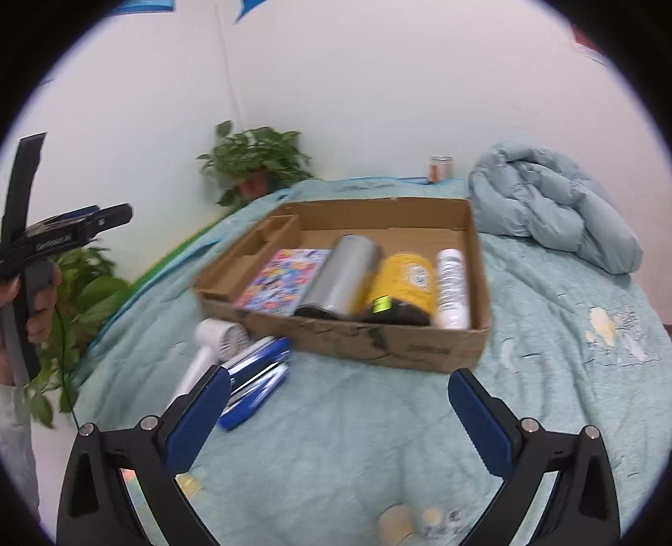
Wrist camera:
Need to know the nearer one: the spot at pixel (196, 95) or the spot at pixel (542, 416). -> That's the spot at pixel (542, 416).
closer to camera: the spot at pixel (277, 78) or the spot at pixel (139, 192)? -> the spot at pixel (139, 192)
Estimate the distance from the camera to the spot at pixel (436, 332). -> I'd estimate 22.5 centimeters.
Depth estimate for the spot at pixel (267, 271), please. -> It's 45.0 centimeters away.
